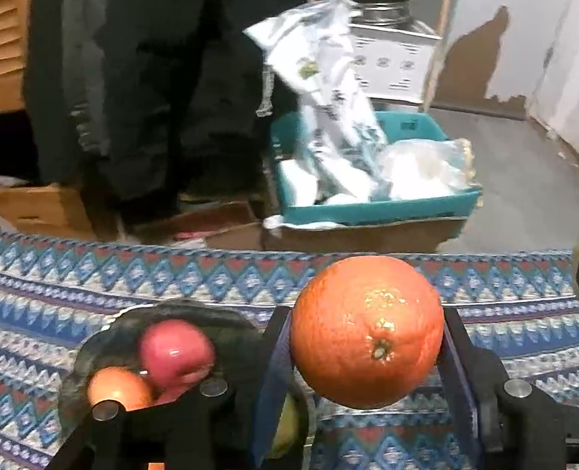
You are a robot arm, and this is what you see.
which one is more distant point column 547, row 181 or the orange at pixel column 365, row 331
Point column 547, row 181

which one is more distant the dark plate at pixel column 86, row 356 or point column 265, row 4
Point column 265, row 4

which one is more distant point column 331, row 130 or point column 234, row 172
Point column 234, row 172

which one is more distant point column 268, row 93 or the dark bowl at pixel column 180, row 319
Point column 268, row 93

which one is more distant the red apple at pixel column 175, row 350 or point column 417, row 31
Point column 417, row 31

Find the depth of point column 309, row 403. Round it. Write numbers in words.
Thirty centimetres

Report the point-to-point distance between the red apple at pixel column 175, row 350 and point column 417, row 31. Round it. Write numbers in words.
Eighty-one centimetres

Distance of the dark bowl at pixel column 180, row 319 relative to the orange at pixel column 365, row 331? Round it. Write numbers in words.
Thirty centimetres

